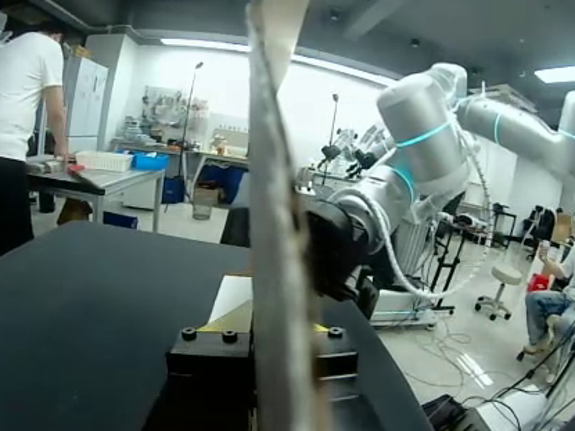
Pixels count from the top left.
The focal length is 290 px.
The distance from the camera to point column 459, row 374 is 129.8 centimeters.
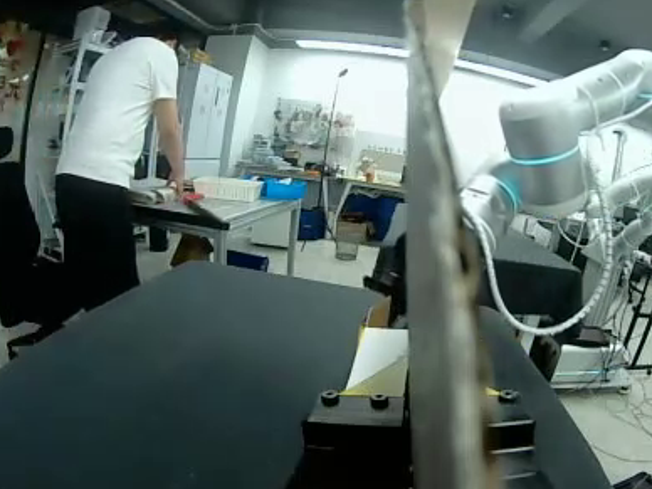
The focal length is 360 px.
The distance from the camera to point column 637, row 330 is 193.8 centimeters.
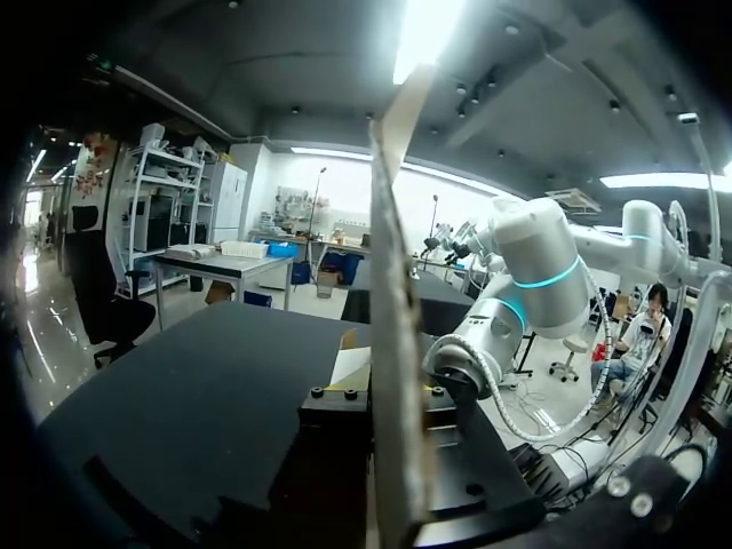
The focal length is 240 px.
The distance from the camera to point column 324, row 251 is 420.2 centimeters.
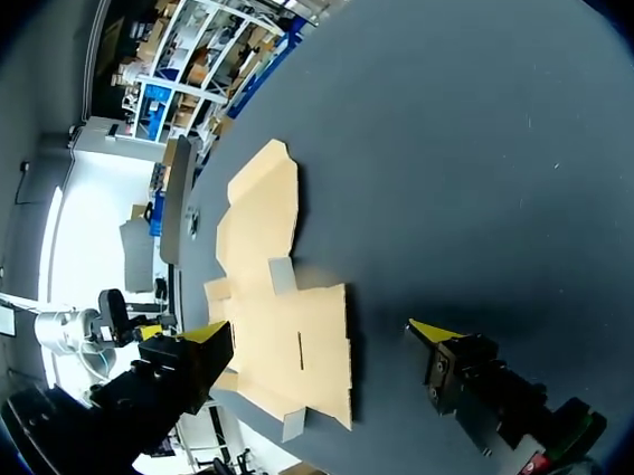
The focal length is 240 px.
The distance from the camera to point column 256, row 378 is 30.1 centimeters.
